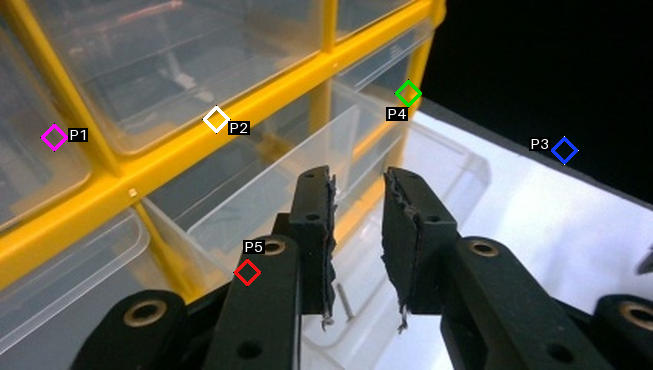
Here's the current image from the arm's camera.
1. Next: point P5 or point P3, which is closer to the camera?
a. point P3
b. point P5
b
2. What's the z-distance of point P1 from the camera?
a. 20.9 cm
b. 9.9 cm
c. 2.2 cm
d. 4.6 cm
b
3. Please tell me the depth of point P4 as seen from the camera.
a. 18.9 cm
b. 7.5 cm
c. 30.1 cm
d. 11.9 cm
c
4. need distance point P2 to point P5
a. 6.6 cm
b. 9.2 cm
b
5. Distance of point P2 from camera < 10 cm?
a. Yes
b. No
b
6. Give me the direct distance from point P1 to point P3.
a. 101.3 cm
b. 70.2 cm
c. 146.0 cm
b
